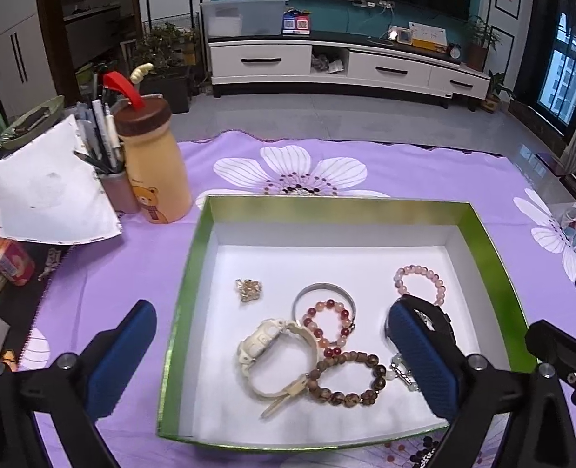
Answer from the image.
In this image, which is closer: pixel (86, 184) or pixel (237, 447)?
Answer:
pixel (237, 447)
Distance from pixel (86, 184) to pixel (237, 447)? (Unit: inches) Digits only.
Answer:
12.5
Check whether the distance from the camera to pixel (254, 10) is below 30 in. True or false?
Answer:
False
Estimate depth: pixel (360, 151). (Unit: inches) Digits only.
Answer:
17.7
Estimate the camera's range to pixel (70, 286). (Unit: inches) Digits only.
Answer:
9.9
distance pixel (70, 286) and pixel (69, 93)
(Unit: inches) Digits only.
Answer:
100.5
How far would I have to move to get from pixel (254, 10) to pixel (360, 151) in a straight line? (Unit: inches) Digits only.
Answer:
55.2
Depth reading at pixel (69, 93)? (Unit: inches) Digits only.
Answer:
67.8
